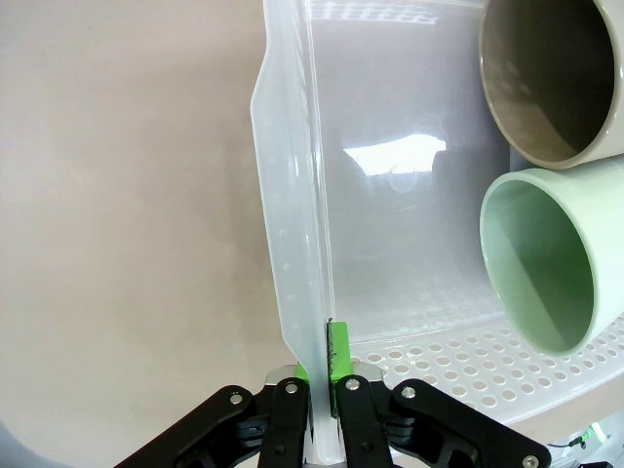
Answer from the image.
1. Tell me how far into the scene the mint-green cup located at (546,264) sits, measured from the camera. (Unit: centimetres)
16.5 centimetres.
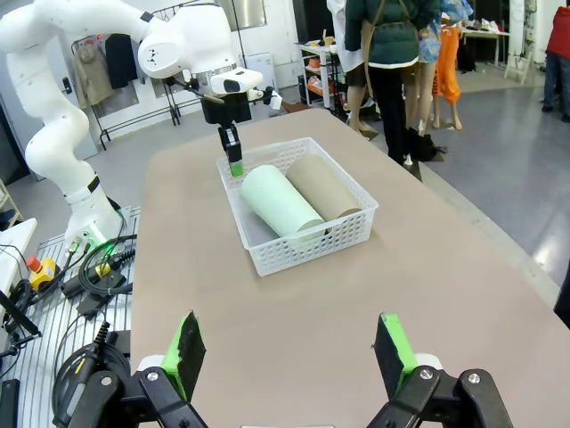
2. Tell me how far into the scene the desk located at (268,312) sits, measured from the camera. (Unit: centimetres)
43.8 centimetres.
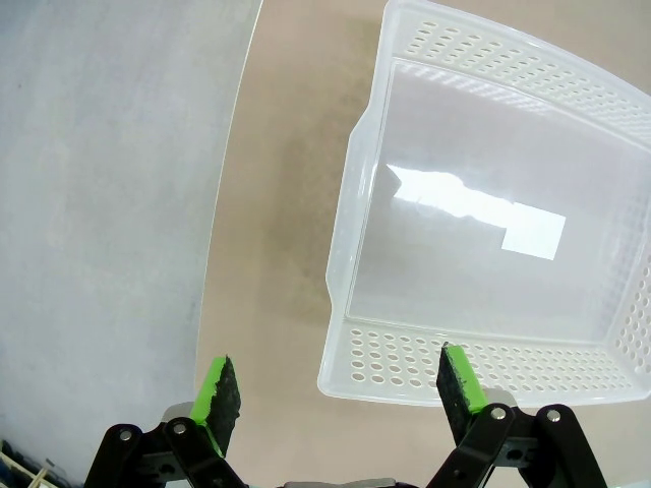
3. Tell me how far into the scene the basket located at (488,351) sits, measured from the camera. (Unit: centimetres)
25.4 centimetres.
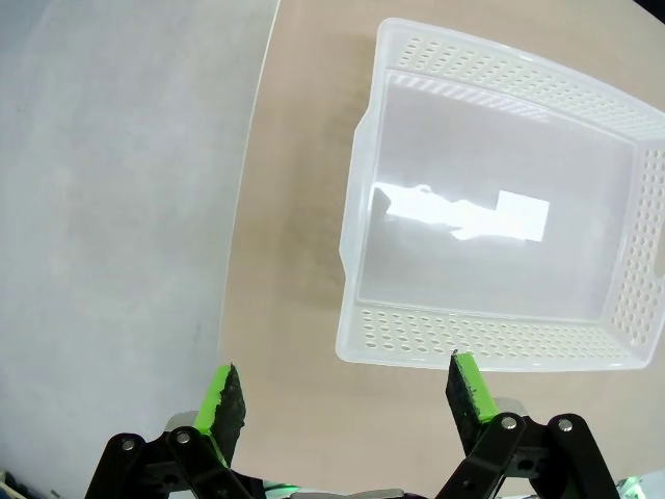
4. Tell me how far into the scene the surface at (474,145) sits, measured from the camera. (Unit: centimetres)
28.1 centimetres.
